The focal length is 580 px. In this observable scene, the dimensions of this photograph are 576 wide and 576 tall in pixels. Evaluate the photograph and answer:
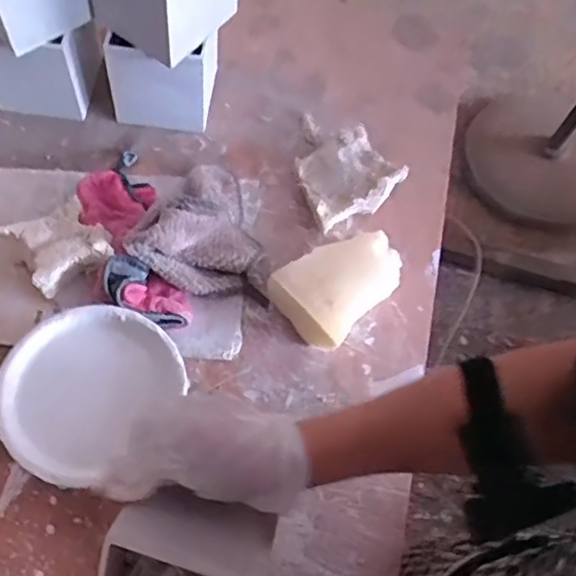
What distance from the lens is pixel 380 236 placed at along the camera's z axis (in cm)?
64.1

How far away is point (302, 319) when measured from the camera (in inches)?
23.32

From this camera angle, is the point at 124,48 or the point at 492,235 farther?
the point at 492,235

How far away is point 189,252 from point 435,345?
89.5 cm

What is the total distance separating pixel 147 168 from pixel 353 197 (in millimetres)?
249

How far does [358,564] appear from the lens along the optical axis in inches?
20.23

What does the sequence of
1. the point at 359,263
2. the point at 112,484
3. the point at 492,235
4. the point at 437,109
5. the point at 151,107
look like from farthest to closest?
the point at 492,235
the point at 437,109
the point at 151,107
the point at 359,263
the point at 112,484

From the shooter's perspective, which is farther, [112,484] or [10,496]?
[10,496]

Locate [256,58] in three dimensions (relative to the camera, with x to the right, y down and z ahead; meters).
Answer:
(-0.048, -0.293, 0.809)

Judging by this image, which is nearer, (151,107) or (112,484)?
(112,484)

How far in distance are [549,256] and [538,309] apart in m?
0.138

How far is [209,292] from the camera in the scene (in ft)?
2.008

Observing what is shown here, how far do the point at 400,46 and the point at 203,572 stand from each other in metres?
0.732

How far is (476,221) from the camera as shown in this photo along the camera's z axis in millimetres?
1526

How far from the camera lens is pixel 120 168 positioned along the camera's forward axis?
69.9 cm

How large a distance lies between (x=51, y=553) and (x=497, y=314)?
122.7cm

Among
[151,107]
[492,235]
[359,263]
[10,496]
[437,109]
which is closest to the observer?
[10,496]

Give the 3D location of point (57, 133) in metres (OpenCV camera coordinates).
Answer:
(-0.288, -0.189, 0.724)

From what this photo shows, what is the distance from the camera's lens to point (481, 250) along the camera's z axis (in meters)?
1.465

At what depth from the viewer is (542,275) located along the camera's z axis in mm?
1459

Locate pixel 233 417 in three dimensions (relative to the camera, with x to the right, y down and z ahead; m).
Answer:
(-0.039, 0.092, 0.401)

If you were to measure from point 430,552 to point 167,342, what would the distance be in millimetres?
378

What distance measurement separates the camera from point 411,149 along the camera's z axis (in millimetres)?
771
